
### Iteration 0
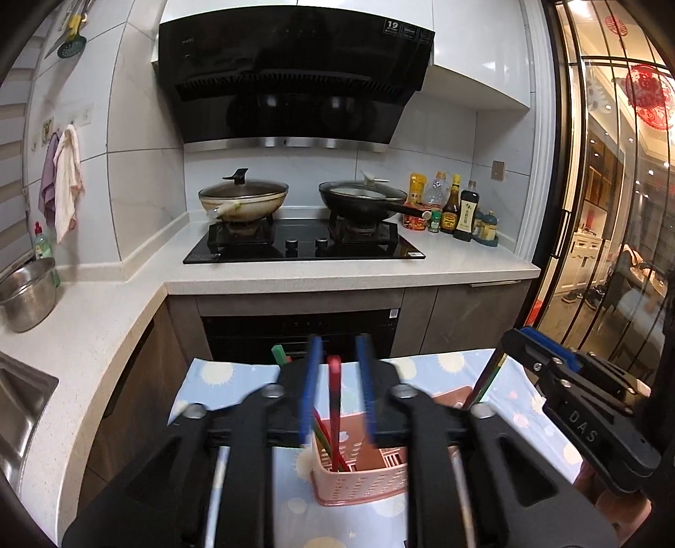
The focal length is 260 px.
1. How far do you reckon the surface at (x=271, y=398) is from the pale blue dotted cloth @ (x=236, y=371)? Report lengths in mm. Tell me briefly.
Looks like 395 millimetres.
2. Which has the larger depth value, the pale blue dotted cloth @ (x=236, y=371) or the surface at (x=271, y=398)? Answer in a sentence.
That would be the pale blue dotted cloth @ (x=236, y=371).

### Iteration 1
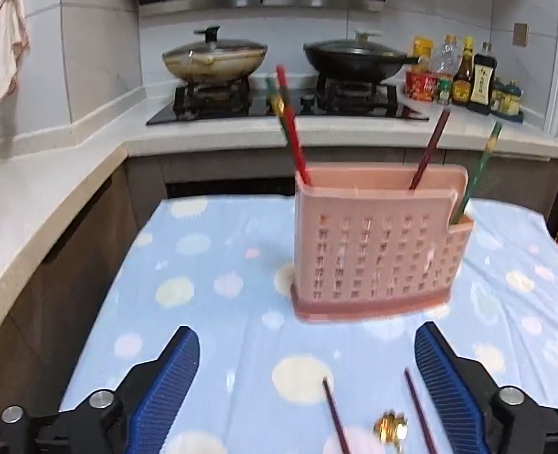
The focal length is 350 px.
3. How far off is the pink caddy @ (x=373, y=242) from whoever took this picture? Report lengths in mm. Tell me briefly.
301 millimetres.
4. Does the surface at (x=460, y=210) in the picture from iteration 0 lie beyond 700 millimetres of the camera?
Yep.
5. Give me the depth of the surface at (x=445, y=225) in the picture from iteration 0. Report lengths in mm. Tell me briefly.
Close to 1108 millimetres.
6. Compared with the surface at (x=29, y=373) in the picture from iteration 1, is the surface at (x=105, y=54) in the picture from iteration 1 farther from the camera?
Yep.
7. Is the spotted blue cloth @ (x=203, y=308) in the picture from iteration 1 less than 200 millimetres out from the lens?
Nope.
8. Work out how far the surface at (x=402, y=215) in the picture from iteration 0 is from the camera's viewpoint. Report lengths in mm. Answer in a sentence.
The depth is 1226 millimetres.
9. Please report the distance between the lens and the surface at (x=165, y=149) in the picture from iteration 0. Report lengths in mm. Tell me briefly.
736 millimetres from the camera.
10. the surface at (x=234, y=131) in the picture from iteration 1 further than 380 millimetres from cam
Yep.
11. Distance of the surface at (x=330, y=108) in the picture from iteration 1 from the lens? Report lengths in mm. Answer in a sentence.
Its depth is about 926 millimetres.
